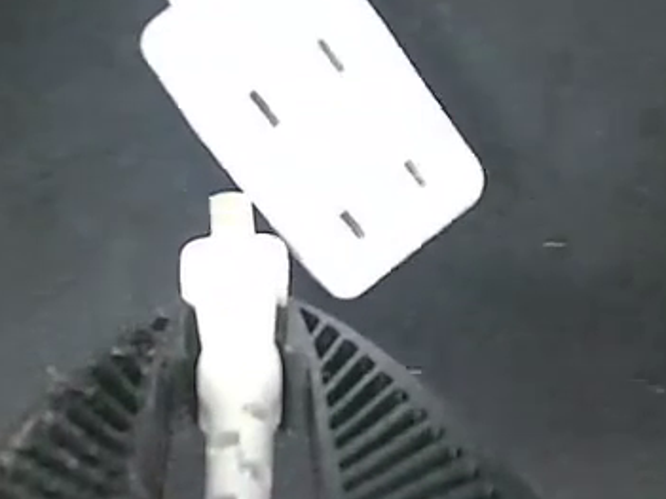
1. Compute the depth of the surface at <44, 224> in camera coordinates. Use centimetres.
About 14.6 centimeters.
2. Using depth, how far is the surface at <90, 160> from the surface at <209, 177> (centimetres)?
Estimated: 2.0 centimeters.
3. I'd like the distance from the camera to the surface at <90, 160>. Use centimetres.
The surface at <90, 160> sits about 14.2 centimeters away.
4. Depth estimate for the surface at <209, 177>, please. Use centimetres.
The depth is 14.4 centimeters.
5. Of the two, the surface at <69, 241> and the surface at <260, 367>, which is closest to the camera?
the surface at <260, 367>
